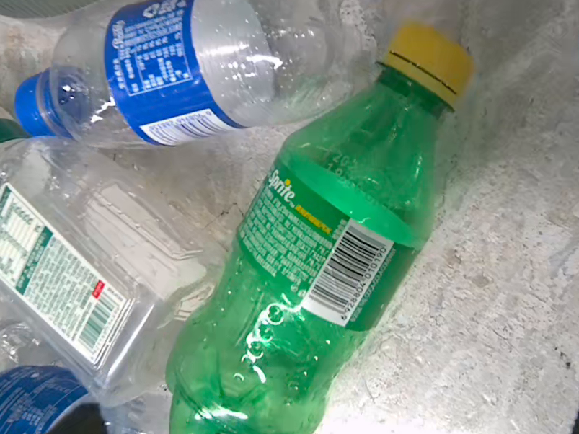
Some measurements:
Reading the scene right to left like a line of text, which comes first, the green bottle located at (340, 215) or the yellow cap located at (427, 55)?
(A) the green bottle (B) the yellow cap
(B)
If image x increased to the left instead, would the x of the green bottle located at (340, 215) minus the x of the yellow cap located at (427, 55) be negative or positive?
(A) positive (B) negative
(A)
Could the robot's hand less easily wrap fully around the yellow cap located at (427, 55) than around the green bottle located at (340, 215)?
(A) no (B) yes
(A)
